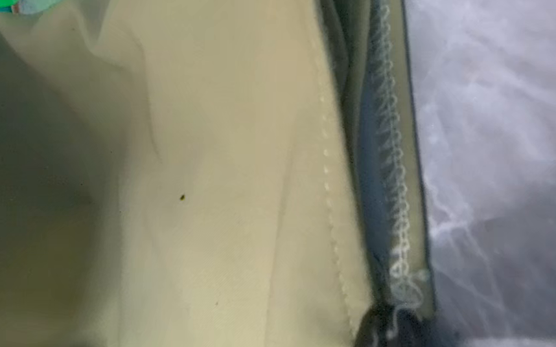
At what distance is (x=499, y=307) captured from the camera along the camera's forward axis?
0.259 feet

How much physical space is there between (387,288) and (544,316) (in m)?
0.035

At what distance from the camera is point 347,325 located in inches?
4.19

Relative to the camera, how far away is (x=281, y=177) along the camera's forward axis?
0.117 metres

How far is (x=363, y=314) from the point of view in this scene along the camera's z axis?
10.2 centimetres

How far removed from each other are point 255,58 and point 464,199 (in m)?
0.061

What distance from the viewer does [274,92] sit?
4.38 inches

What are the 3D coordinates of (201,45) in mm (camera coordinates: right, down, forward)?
(-21, -35, 130)

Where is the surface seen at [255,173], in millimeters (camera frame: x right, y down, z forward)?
(-5, -1, 123)

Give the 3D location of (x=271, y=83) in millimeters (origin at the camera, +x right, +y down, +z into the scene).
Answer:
(-1, -21, 111)

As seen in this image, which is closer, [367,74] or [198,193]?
[367,74]

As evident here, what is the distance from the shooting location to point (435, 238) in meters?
0.089

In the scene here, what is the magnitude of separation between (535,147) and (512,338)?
34 mm

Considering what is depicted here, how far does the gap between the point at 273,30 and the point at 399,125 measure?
1.53 inches

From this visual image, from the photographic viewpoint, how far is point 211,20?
122 millimetres

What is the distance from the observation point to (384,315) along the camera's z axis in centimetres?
9.3

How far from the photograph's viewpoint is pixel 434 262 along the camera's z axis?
0.297ft

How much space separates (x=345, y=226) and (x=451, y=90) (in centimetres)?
3.9

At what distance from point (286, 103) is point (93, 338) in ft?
0.646
